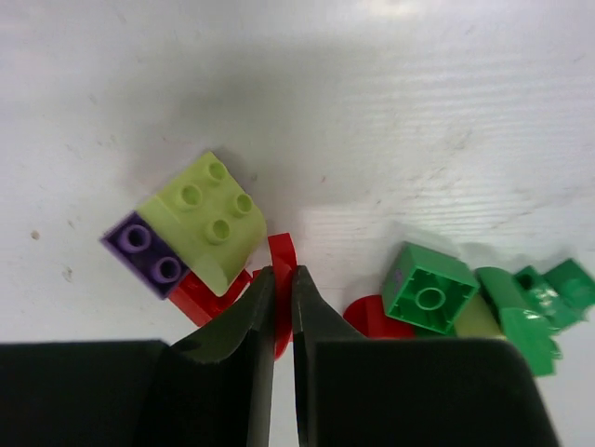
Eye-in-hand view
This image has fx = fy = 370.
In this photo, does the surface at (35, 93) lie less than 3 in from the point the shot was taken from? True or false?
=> false
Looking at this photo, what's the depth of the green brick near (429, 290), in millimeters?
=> roughly 174 mm
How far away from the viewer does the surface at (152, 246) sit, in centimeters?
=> roughly 13.8 cm
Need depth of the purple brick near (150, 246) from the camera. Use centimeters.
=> roughly 13.7 cm
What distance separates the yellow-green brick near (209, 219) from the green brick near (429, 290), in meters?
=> roughly 0.108 m
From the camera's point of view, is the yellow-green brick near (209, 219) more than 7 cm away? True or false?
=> true
